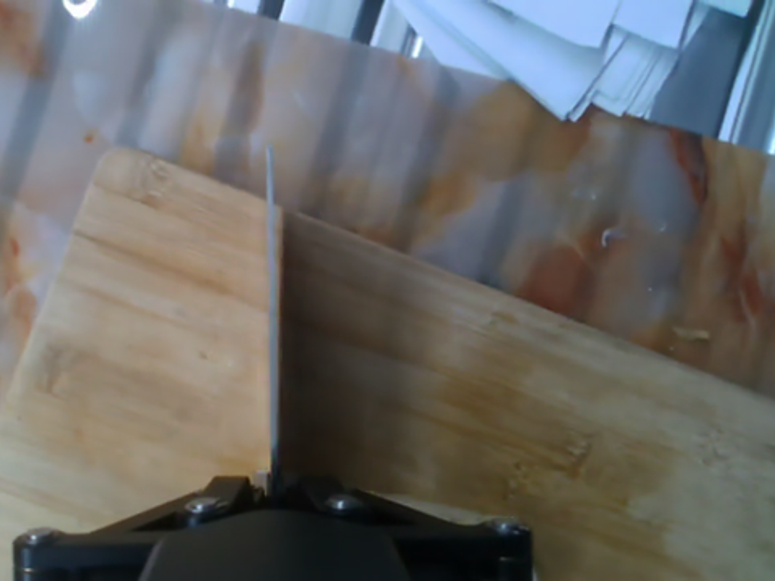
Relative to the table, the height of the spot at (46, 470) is 1.6 centimeters.
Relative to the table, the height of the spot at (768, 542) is 1.8 centimeters.
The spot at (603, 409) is 1.7 centimeters above the table.
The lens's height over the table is 29.7 centimeters.
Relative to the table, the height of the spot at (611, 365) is 1.6 centimeters.
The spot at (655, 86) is 0.0 centimeters above the table.
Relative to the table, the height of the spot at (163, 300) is 1.6 centimeters.
